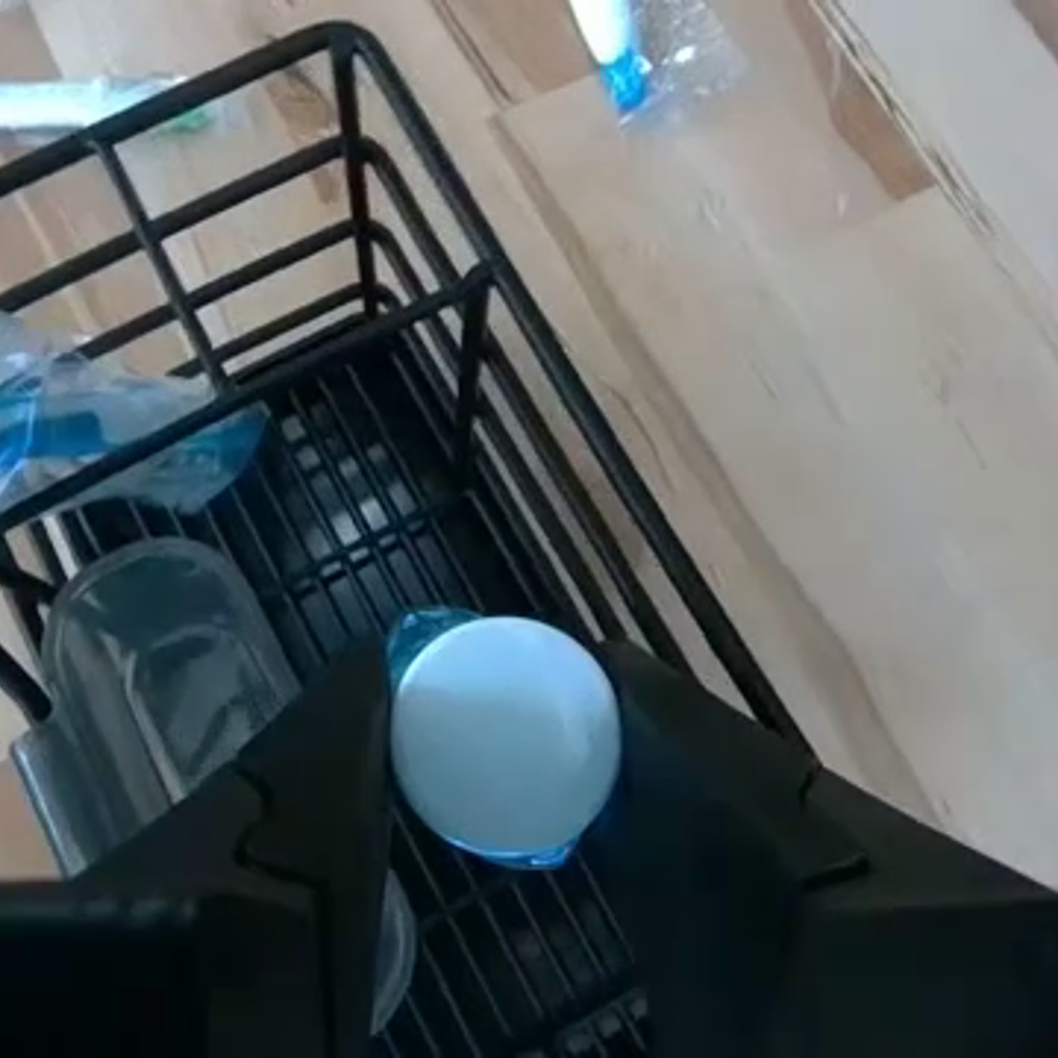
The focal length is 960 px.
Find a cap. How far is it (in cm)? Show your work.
Pixel: (504, 739)
Endpoints: (504, 615), (504, 865)
Apparent size = 865 - 615 = 250 px
Actual size ~ 2.3 cm
Distance = focal length * actual size / apparent size = 960 * 2.3 / 250 = 8.8 cm
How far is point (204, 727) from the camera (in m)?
0.116
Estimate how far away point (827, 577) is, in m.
0.205
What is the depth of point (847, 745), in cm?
19.6
